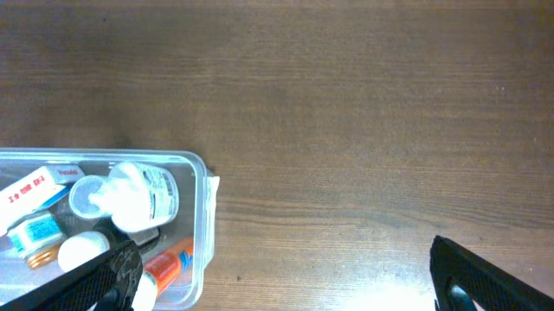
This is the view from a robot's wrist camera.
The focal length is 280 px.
What's the along-axis gap between the gripper tips and the container at (164, 160)? (Unit: cm)
Answer: 15.5 cm
Where's the container at (164, 160) relative to the claw, left or right?
Answer: Left
